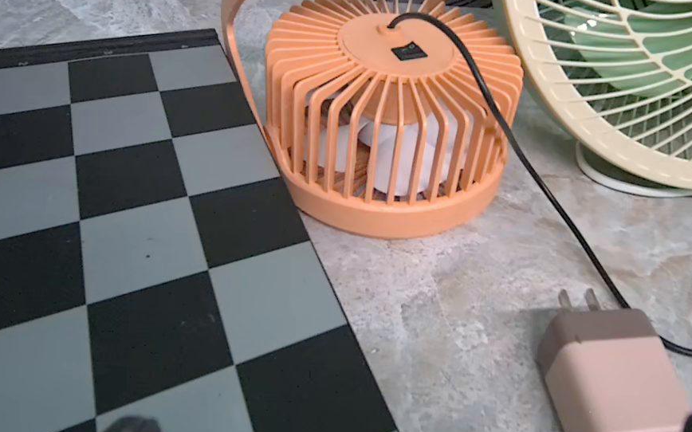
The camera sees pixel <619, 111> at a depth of 9.8 in.
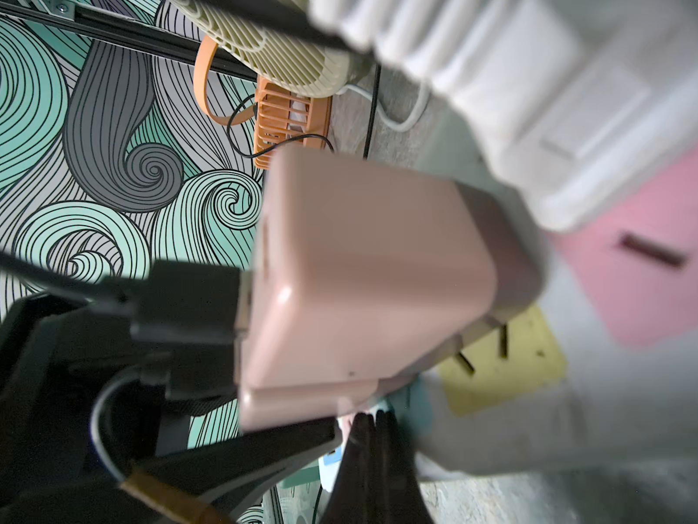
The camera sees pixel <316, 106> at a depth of 11.5 in.
